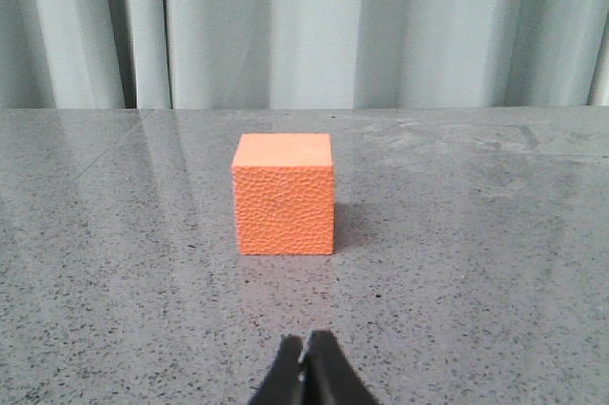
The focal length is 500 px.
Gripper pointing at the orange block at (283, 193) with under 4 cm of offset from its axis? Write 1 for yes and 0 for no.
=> 1
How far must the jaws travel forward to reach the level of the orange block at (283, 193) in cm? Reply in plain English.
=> Looking down the gripper's axis, the fingertips are behind the orange block at (283, 193) by 18.7 cm.
